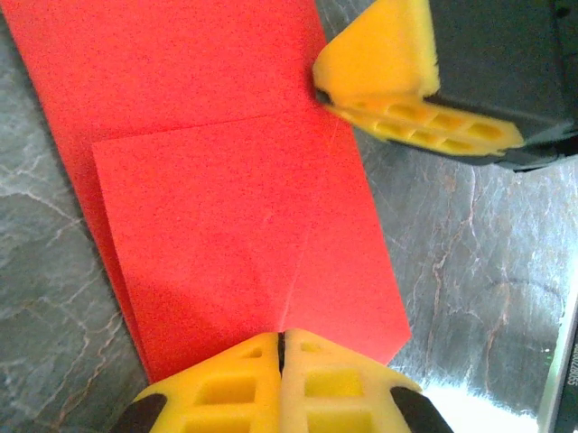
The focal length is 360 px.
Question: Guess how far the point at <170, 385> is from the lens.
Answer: Around 2.6 in.

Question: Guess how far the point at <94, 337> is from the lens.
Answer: Around 2.8 in.

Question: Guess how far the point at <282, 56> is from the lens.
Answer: Around 4.4 in.

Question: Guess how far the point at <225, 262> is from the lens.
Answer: Around 3.5 in.

